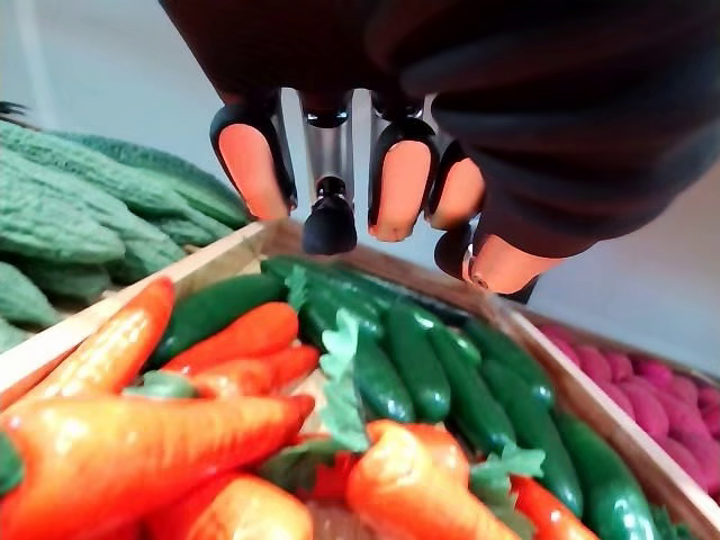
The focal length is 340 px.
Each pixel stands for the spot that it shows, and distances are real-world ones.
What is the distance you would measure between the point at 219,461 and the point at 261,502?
1.8 centimetres

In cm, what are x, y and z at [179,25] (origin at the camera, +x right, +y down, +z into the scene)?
(-4.0, -5.4, 7.2)

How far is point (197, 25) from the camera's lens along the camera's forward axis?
6.9cm

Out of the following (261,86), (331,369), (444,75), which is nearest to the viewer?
(444,75)

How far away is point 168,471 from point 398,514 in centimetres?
6.3

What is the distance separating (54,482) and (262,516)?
0.044 m

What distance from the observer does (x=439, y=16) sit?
0.052 meters

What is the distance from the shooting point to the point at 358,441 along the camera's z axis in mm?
94

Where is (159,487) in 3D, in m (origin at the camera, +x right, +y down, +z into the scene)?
(-0.055, 0.054, 0.089)

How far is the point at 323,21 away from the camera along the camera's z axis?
0.063 meters

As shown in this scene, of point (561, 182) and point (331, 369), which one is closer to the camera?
point (561, 182)

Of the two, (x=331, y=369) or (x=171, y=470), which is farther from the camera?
(x=331, y=369)

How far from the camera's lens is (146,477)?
8.6 cm

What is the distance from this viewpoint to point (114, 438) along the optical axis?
0.079 metres

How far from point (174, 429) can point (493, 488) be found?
126mm

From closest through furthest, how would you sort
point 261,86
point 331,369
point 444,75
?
point 444,75 < point 261,86 < point 331,369

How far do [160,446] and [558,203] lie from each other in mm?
114

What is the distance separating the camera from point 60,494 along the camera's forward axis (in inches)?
2.41

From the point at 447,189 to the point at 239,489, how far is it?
11.3cm

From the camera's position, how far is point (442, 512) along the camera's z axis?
91 mm

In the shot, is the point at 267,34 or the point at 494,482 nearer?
the point at 267,34

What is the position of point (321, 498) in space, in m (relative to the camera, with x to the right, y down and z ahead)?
(-0.015, 0.069, 0.106)

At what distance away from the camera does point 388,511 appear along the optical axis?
0.303 feet
